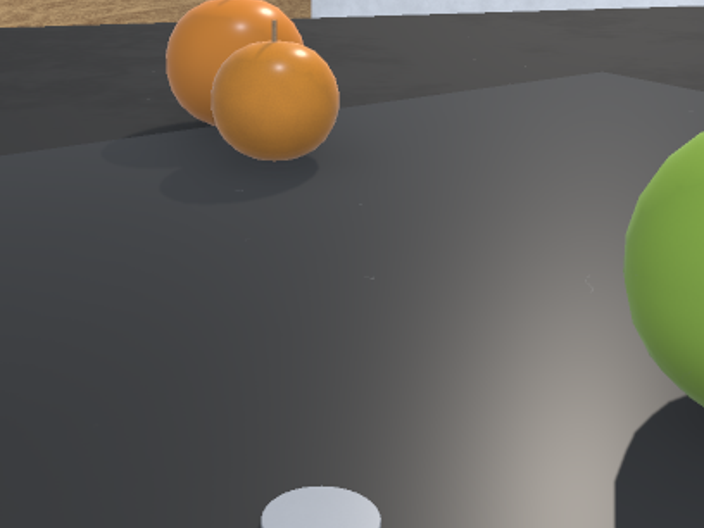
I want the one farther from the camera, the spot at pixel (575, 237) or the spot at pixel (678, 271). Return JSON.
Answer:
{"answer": "spot at pixel (575, 237)"}
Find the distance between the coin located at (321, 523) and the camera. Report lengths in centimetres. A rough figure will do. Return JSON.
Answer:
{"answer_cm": 24}
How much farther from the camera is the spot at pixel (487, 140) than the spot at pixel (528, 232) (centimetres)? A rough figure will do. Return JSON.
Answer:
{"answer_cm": 14}
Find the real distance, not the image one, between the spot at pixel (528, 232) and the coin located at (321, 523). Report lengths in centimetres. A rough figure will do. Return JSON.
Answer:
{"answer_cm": 21}
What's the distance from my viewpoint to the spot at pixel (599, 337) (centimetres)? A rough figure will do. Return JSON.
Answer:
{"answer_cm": 33}
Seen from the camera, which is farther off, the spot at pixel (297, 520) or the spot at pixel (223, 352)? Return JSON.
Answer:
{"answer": "spot at pixel (223, 352)"}
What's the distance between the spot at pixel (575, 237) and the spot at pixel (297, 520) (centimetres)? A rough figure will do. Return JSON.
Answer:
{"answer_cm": 21}
